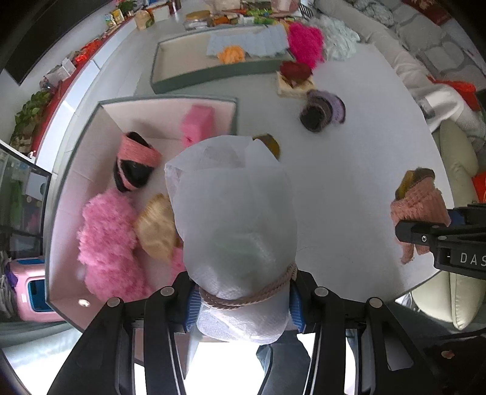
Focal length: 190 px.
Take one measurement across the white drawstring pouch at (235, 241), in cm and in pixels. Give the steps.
Actual size ≈ 6.0 cm
Endpoints: (183, 253), (296, 228)
Size in the image = √((296 − 183)² + (253 − 228)²) = 116 px
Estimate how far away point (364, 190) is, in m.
0.265
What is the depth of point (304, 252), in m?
0.246
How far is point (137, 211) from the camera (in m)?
0.253
